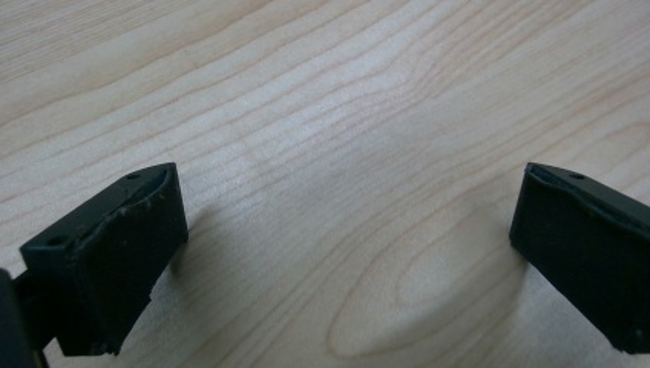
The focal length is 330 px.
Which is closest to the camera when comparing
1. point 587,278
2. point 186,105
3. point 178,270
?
point 587,278

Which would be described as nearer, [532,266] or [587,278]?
[587,278]

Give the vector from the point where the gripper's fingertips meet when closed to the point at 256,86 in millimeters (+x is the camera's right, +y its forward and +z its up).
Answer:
(-28, 6, 29)

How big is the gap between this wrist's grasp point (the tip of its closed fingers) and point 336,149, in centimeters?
0.7

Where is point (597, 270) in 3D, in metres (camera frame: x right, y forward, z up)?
(0.052, 0.063, -0.017)

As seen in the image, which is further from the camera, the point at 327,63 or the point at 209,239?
the point at 327,63

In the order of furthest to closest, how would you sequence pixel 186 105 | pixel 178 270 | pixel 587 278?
1. pixel 186 105
2. pixel 178 270
3. pixel 587 278

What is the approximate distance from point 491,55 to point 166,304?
133 mm

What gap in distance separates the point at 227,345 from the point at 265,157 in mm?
53

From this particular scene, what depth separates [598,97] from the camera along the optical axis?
113mm

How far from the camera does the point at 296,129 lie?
0.107 metres

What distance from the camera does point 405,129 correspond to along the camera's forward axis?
0.108 metres

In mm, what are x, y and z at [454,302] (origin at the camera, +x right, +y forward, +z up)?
(34, 88, -31)

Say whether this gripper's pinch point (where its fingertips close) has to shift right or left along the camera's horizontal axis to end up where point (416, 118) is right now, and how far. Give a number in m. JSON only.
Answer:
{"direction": "right", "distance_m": 0.025}

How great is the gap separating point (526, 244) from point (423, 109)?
0.052m

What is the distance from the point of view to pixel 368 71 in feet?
0.383

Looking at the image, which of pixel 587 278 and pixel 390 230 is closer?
pixel 587 278

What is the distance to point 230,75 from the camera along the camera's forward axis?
0.115m

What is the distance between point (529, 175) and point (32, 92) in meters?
0.154

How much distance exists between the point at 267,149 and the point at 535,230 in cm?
7.6

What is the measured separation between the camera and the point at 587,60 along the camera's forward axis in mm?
120

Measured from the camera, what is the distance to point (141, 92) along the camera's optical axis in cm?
11.2

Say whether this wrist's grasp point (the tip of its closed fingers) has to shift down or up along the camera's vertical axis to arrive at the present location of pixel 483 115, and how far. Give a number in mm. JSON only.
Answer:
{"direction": "up", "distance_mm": 18}

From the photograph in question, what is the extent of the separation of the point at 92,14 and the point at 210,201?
9.3 cm

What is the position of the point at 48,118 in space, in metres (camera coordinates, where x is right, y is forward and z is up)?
(-0.091, 0.108, 0.021)

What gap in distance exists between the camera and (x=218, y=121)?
0.108 m

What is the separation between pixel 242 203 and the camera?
9.8 cm
